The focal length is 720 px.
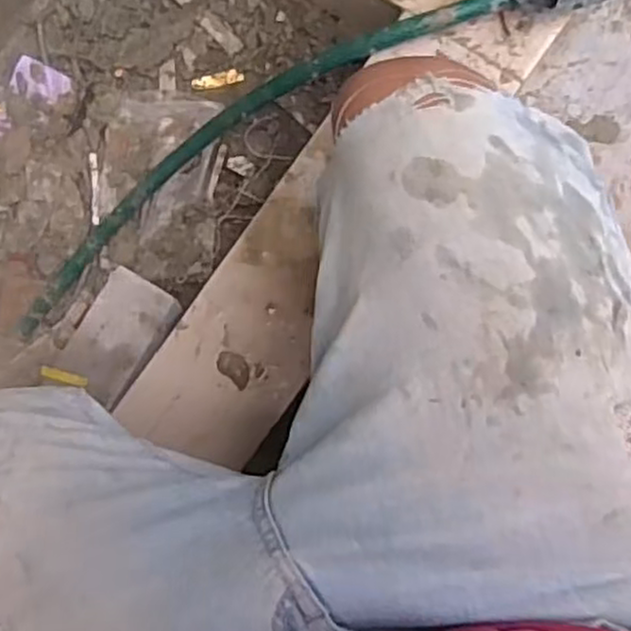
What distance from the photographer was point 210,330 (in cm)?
62.1

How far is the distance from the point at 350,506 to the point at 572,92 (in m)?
0.490

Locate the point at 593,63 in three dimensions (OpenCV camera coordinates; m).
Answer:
(0.266, -0.248, 0.709)

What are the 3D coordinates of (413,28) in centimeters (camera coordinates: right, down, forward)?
(8.0, -24.3, 59.2)

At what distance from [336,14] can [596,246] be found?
42.1 cm

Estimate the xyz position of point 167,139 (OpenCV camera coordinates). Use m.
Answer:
(-0.169, -0.201, 0.779)

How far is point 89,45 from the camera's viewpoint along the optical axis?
763 millimetres

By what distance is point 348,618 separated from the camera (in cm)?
40.2

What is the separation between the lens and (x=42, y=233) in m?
0.762

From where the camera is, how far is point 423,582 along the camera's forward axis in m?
0.395

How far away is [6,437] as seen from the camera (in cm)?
48.4

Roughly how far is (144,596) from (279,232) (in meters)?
0.313

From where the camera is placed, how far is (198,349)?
2.036 ft

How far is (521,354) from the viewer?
389 millimetres

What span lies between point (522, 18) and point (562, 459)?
1.296 feet

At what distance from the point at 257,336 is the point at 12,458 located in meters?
0.227

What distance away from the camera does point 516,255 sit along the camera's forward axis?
391mm
